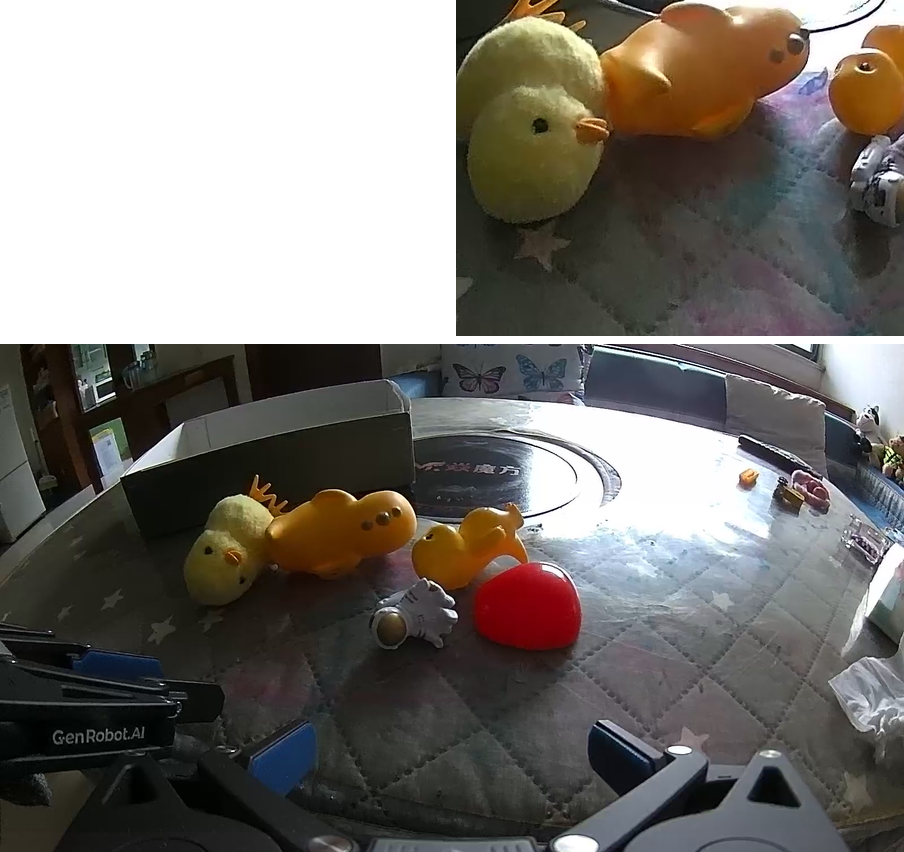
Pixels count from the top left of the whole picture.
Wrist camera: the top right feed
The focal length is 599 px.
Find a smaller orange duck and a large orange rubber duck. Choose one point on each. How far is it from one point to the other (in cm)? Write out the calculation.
Smaller orange duck: pixel (881, 79), depth ≈ 23.7 cm
Large orange rubber duck: pixel (700, 71), depth ≈ 23.2 cm
Offset in the image plane ≈ 7.9 cm
Depth offset = 23.7 − 23.2 = 0.5 cm
Straight-line distance = √(offset in the image plane² + depth offset²) = √(7.9² + 0.5²) = 7.9 cm
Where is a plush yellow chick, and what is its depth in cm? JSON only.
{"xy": [528, 123], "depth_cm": 19.9}
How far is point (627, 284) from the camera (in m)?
0.20
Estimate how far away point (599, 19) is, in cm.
31.5
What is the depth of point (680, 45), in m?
0.23
